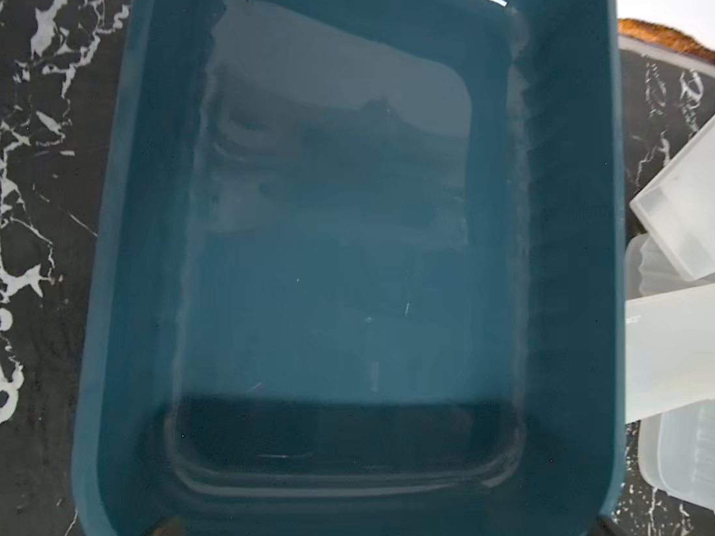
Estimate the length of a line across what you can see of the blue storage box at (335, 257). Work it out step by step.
Real size ≈ 25.1 cm
Opposite edges: (96, 257), (620, 257)
Size in the image = 620 - 96 = 524 px
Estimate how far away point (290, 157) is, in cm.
26.1
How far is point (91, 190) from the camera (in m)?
0.226
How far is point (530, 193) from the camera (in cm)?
30.4
